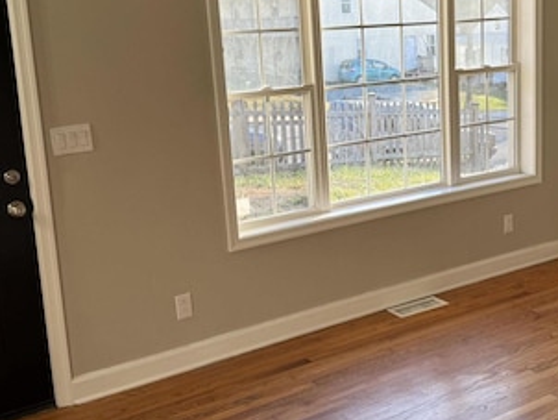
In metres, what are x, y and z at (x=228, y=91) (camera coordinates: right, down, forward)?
(-0.24, -0.57, 3.81)

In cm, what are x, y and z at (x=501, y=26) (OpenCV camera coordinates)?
(134, -110, 460)

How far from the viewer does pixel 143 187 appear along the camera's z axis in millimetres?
3613

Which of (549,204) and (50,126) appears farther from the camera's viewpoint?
(549,204)

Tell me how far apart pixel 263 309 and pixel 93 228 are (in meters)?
0.96

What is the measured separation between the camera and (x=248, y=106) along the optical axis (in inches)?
153

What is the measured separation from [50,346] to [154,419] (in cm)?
55

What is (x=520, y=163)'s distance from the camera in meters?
4.82

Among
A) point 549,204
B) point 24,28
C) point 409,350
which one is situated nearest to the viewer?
point 24,28

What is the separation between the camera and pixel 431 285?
452 centimetres

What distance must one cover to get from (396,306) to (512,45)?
1743mm

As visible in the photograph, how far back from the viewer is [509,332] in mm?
3931

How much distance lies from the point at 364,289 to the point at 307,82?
1.17 meters

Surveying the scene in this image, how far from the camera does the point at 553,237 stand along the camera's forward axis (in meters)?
4.96

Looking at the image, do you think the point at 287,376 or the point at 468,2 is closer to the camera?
the point at 287,376

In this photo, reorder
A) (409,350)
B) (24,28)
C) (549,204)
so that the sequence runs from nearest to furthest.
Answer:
(24,28)
(409,350)
(549,204)

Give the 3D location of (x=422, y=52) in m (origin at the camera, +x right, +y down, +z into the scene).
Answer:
(0.81, -0.89, 4.36)

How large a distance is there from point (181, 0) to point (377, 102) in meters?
1.26

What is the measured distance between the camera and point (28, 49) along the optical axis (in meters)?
3.26

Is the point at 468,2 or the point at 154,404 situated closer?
the point at 154,404

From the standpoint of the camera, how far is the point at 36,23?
10.7 ft

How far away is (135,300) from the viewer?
3.70m

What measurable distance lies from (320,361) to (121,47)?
1.71 meters
